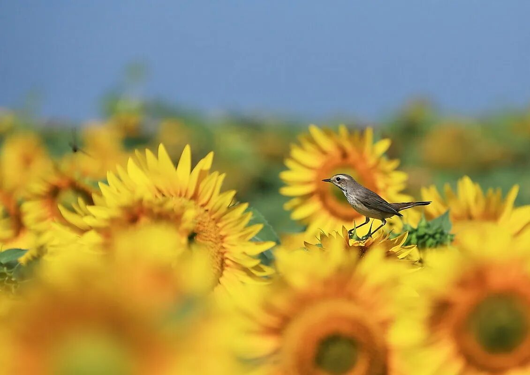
The photo places the bird at x=369, y=202 at a depth of 1.32m.
The longest measurement of the sunflower at x=175, y=210 is around 0.25m.
